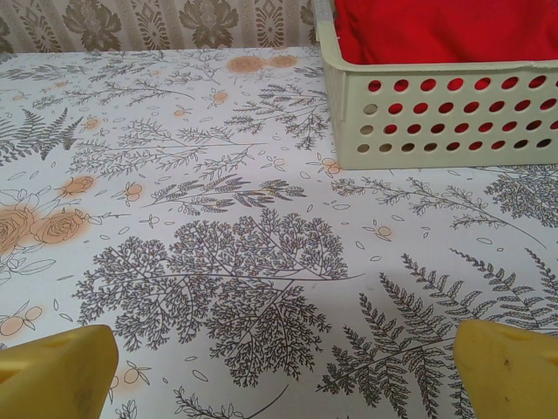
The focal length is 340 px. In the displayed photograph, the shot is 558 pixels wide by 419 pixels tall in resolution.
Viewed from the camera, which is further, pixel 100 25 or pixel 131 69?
pixel 100 25

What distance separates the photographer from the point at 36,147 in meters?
0.282

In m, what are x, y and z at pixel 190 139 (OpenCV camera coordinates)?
(-0.075, -0.058, 0.280)

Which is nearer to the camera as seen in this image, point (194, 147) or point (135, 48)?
point (194, 147)

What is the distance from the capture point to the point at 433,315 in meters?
0.174

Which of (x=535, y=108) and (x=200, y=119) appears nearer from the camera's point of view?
(x=535, y=108)

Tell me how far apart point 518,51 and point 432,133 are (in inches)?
2.81

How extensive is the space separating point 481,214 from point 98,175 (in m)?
0.272

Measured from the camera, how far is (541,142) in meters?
0.229

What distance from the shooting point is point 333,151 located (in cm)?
26.2

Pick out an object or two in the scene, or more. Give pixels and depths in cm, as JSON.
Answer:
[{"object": "t-shirt", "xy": [436, 30], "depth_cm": 25.0}, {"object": "basket", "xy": [436, 148], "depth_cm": 23.2}]

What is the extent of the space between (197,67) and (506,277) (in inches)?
13.24

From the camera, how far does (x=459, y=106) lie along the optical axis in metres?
0.204

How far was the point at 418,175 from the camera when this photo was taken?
24.1 cm

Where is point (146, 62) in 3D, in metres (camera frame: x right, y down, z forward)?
(-0.151, -0.164, 0.378)

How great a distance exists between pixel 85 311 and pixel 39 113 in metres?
0.232

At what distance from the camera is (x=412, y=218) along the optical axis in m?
0.216

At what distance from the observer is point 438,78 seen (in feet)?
0.624
